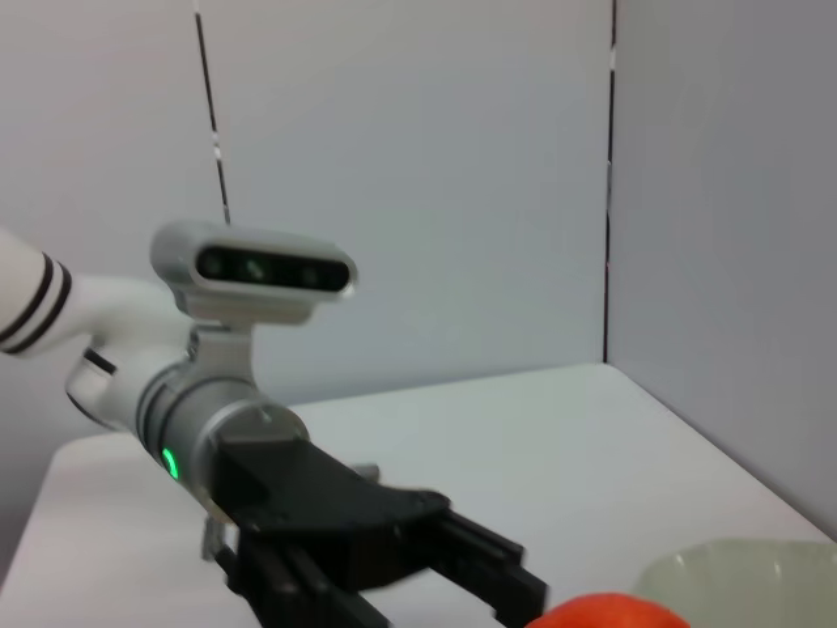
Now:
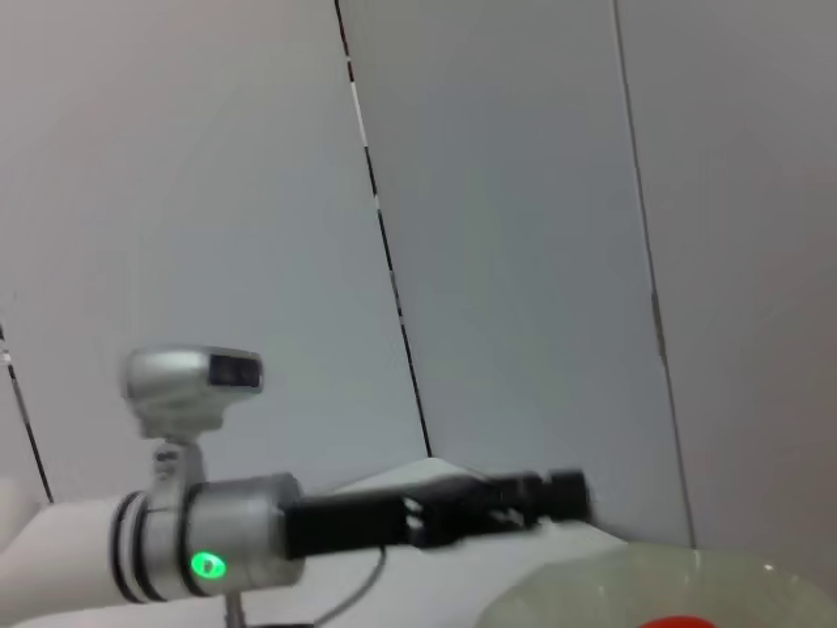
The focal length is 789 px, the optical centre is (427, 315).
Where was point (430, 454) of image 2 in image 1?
[605, 360]
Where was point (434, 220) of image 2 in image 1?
[677, 119]
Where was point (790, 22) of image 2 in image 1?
out of view
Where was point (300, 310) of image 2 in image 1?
[505, 189]
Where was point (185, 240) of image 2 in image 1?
[405, 96]
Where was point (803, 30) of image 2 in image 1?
out of view
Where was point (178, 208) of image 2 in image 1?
[405, 61]
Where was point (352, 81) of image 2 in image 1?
out of view
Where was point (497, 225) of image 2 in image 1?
[753, 143]
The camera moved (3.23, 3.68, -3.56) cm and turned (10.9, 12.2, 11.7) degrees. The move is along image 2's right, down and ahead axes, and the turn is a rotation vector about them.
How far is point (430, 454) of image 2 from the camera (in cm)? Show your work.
In image 1: (605, 360)
Lens distortion: small
With the camera's turn undone = (605, 360) rotated by (-10.9, -12.2, -11.7) degrees = (458, 490)
Disparity in y = 490 - 454 = 36 px
Pixels from centre = 490 - 315 = 175 px
Depth = (focal length × move down - pixels from centre × move ahead) / disparity = (789 × 3.68 - 175 × (-3.56)) / 36 = (2903.52 - (-623)) / 36 = 3526.52 / 36 = 98.0 cm
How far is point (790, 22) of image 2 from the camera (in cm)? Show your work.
In image 1: out of view, so can't triangulate
Estimated depth ≈ 44.8 cm
